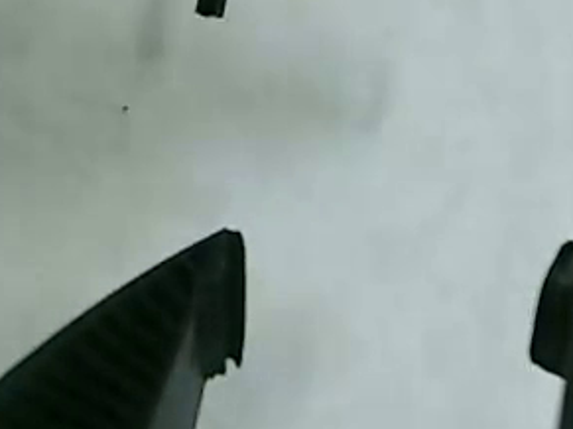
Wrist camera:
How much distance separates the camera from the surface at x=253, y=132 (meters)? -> The camera is 0.170 m from the surface at x=253, y=132.
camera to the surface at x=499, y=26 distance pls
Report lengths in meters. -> The camera is 0.173 m from the surface at x=499, y=26.
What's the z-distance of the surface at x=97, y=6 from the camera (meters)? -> Maybe 0.163 m.
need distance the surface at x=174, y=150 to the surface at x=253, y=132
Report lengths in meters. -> approx 0.015 m
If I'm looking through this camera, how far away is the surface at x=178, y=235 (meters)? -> I'd estimate 0.172 m.
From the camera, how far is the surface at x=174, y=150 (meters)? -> Approximately 0.169 m.
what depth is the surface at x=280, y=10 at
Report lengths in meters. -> Its depth is about 0.167 m.
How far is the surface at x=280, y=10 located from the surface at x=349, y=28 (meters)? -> Just about 0.014 m.
